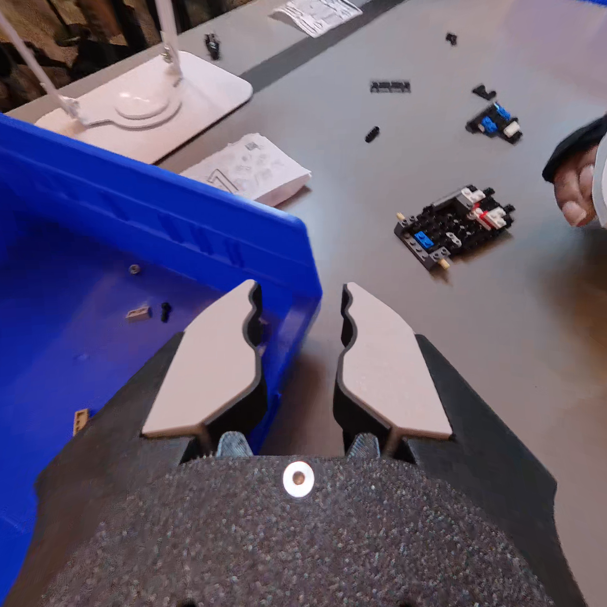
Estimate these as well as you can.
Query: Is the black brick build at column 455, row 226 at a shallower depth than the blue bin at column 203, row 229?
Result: no
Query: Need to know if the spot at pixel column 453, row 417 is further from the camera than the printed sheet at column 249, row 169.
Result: no
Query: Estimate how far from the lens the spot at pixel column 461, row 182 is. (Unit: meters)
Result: Around 0.255 meters.
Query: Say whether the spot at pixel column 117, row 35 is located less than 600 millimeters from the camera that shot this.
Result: no
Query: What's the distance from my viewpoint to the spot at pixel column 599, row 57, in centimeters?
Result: Approximately 33.7 centimeters.
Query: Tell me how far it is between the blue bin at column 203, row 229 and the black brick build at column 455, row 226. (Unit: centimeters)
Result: About 21.5 centimeters, straight-line.
